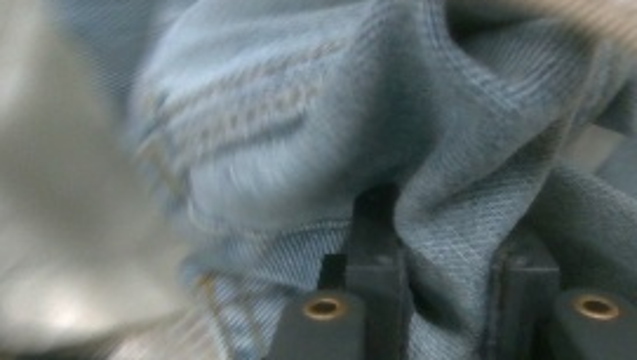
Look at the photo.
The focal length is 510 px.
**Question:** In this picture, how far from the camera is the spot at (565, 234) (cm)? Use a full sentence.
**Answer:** The spot at (565, 234) appears at a camera distance of 8.7cm.

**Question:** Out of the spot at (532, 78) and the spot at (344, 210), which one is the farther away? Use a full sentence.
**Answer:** Comparing the spot at (532, 78) with the spot at (344, 210), the object at greater depth is the spot at (344, 210).

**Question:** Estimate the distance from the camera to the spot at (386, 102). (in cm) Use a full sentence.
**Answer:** In camera coordinates, the spot at (386, 102) has a depth of 8.1cm.

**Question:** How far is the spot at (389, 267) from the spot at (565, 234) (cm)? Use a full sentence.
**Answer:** The spot at (389, 267) and the spot at (565, 234) sit about 3.7cm from each other.

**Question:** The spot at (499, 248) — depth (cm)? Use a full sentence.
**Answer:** From the viewpoint of this photo, the spot at (499, 248) is 7.6cm away.

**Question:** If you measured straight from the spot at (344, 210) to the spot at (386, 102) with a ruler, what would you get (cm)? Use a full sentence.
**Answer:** Taking depth into account, the spot at (344, 210) and the spot at (386, 102) are 3.2cm apart.

